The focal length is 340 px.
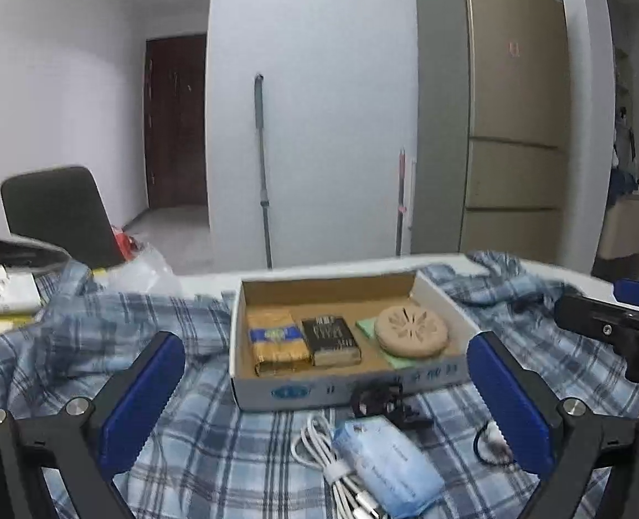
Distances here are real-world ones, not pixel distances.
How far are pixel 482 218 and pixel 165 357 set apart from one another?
1224 mm

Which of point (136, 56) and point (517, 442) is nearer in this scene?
point (517, 442)

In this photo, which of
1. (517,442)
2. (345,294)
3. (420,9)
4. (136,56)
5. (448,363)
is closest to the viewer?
(517,442)

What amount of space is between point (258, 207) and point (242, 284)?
1.101 m

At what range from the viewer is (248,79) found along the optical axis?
4.186 feet

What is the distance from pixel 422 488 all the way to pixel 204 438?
0.169 metres

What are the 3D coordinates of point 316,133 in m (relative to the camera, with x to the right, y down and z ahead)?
(-0.015, -0.546, 1.404)

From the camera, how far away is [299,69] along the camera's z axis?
129.2cm

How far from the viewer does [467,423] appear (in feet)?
0.830

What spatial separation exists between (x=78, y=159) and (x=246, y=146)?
5.945ft

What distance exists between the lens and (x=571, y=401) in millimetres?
63

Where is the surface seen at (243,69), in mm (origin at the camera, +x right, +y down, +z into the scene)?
(-327, -799, 1257)

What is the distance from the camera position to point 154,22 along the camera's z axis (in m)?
3.031

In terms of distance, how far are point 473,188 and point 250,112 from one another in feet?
3.112

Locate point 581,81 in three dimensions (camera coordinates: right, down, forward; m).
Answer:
(1.255, -0.828, 1.095)

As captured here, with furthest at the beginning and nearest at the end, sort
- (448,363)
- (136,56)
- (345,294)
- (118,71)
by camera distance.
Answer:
(136,56) > (118,71) > (345,294) > (448,363)

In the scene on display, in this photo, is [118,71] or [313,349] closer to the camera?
[313,349]

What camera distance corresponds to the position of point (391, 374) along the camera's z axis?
275 mm

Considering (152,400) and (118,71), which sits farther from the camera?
(118,71)

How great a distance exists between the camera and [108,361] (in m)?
0.280

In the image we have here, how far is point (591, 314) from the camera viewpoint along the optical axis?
0.408 feet

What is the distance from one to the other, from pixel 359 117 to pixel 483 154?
60.0cm

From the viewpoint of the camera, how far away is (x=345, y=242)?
1.597 metres
